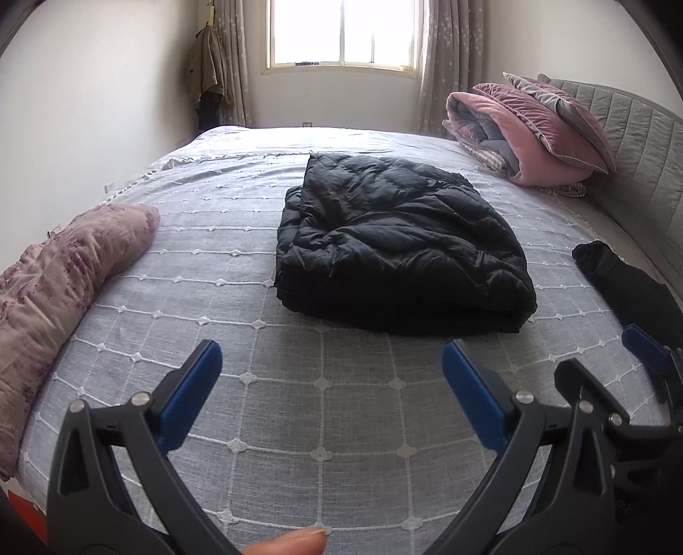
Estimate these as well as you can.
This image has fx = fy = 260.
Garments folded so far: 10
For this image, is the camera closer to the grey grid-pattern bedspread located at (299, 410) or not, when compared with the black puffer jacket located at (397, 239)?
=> yes
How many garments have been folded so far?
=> 10 garments have been folded so far.
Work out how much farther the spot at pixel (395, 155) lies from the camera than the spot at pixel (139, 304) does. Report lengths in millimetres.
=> about 583 mm
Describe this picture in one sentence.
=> A gripper with blue pads is held over a bed with a grey bedspread, where a folded black quilted item lies in front of a bright window.
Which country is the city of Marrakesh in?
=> Marrakesh is in Morocco.
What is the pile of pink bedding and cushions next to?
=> It is next to the grey padded headboard.
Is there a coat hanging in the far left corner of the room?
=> Yes, there is.
